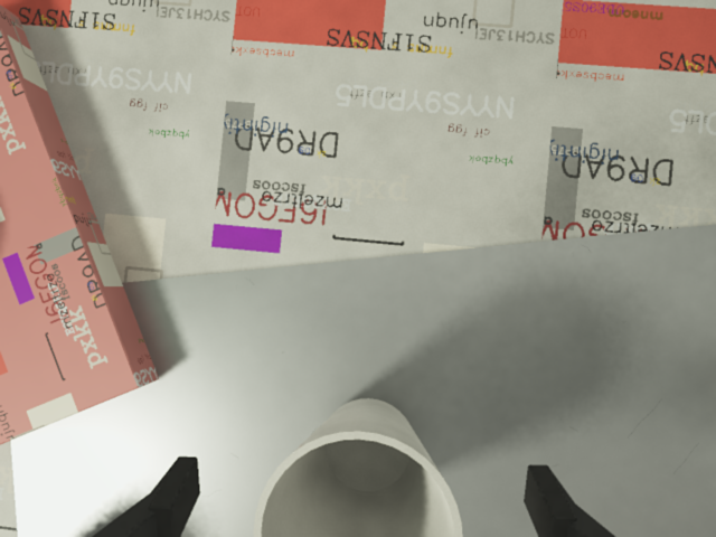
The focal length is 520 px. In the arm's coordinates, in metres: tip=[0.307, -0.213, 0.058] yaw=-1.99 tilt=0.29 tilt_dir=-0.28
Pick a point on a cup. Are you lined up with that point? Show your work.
Cup: at (358, 481)
Where the gripper would land: (367, 436)
Error right in the image ≈ -0.008 m
Error up in the image ≈ -0.056 m
Image right, in the arm's axes = (cos(yaw), sin(yaw)) = (cos(-1.99), sin(-1.99)) = (-0.407, -0.913)
Image up, in the arm's axes = (-sin(yaw), cos(yaw)) = (0.913, -0.407)
Move = error right × image right + error up × image up = -0.008 × (-0.407, -0.913) + (-0.056) × (0.913, -0.407) = (-0.048, 0.030) m
Goal = tip + move = (0.307, -0.213) + (-0.048, 0.030) = (0.259, -0.183) m
Length of the move = √((-0.048)² + 0.030²) = 0.057 m
Lined up (within 0.02 m)? 0.057 ≥ 0.02, so no
